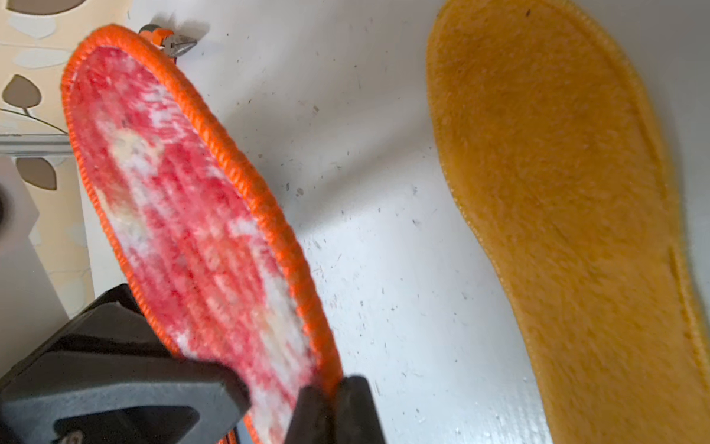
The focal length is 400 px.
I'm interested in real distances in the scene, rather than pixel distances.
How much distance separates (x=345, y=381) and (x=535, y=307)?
0.341 ft

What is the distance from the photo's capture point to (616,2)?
0.456ft

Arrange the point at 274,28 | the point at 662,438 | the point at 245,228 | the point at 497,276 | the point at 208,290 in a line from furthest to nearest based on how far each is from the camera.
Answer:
the point at 274,28, the point at 497,276, the point at 662,438, the point at 208,290, the point at 245,228

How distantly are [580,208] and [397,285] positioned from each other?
0.098 m

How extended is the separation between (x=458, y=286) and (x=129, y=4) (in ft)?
1.625

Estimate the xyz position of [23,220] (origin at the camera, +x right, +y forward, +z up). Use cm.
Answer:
(-13.0, 14.6, 0.1)

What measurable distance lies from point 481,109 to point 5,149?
3.028 feet

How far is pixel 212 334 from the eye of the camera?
12.6 cm

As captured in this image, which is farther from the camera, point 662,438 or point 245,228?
point 662,438

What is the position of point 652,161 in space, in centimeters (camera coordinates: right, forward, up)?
(9.7, 13.7, 1.9)

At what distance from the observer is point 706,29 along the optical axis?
125 mm

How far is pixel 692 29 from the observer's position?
128 millimetres

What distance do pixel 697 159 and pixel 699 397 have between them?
70 millimetres

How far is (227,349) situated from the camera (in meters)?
0.124

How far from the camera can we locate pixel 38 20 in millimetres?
493

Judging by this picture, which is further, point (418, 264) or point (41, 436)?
point (418, 264)

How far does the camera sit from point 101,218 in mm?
140

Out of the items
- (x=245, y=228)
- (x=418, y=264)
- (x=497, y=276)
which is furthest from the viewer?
(x=418, y=264)

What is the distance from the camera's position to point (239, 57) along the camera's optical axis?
0.972ft

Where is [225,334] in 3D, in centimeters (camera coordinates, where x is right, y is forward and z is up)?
(-3.9, 12.1, -3.1)

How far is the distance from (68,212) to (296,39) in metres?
0.802

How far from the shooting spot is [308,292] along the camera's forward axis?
0.297ft

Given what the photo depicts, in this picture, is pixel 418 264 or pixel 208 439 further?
pixel 418 264
